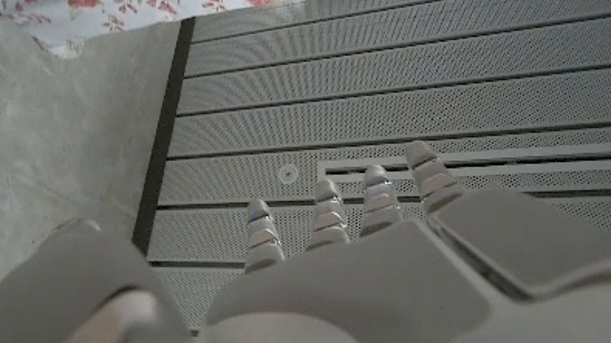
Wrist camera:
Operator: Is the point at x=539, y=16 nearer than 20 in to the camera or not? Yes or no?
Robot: no
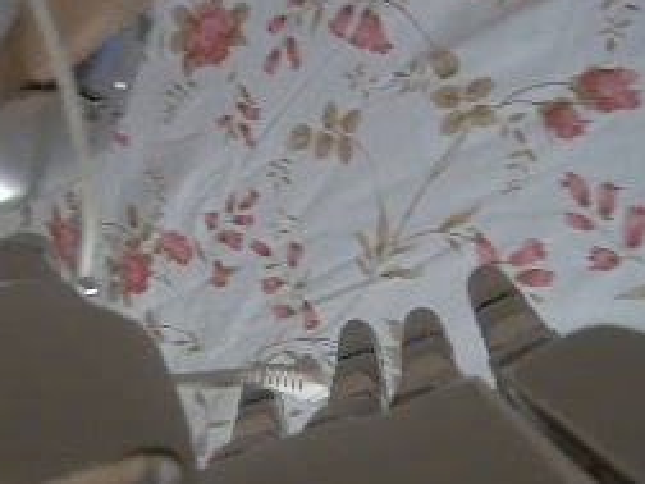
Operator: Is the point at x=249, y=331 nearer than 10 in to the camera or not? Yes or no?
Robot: no
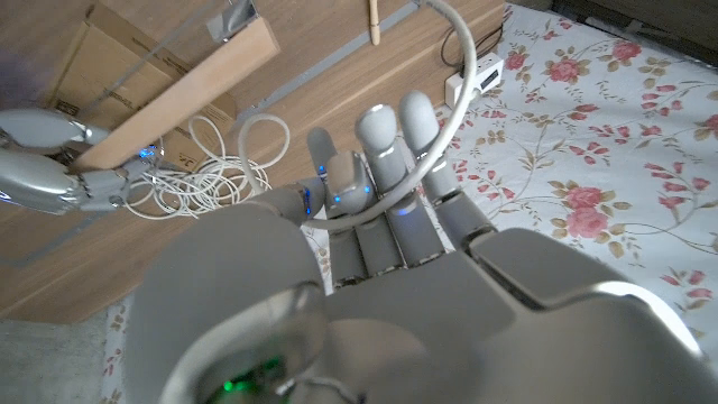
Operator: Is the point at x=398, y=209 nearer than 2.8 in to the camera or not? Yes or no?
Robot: no
